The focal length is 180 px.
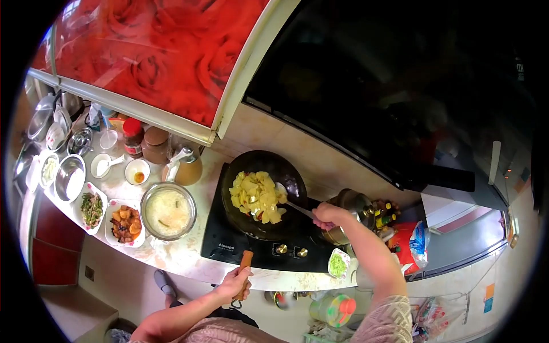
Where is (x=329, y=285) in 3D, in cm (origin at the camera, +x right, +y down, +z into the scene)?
(25.0, 55.3, 69.4)

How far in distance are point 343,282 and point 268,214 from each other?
560mm

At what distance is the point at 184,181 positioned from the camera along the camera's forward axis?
61.5cm

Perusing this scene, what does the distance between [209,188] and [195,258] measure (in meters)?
0.283

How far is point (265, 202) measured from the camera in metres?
0.654

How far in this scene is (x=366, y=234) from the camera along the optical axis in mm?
338

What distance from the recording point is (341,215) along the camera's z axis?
427 mm

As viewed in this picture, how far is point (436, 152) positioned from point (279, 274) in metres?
1.022

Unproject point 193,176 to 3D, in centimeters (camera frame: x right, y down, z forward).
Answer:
(-33.7, 2.1, 64.2)

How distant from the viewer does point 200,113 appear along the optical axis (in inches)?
6.87

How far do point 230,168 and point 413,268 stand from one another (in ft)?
3.257

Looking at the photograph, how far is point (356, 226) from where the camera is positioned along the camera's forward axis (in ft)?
1.205

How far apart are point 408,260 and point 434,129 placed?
701 mm

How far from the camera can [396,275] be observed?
0.243 meters

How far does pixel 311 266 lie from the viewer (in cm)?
82.5

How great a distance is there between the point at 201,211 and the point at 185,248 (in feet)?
0.515

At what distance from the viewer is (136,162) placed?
524 mm

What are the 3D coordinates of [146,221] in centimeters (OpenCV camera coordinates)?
(-44.5, 17.1, 45.3)
